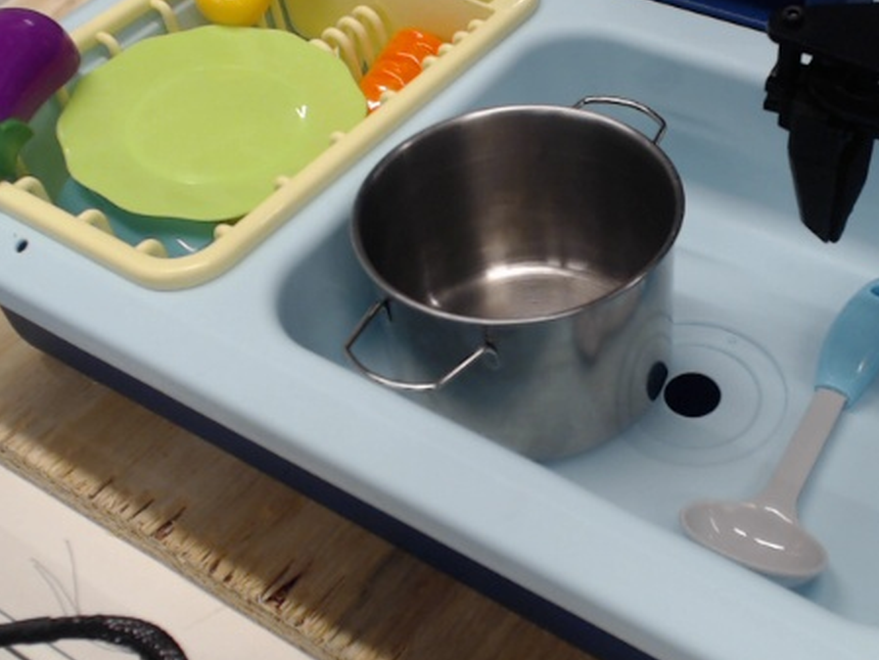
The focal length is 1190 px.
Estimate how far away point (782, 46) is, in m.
0.304
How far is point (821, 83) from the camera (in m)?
0.303
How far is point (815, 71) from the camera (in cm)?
30.3
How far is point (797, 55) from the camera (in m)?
0.306
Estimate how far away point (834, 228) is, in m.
0.333
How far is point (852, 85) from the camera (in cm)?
30.9
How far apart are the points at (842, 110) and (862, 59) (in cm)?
1.8
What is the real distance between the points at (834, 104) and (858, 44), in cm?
1.6
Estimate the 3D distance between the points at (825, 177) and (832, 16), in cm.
4.2
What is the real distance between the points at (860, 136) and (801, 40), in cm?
4.3
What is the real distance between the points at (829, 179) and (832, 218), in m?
0.016
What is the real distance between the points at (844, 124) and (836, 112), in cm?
0.4
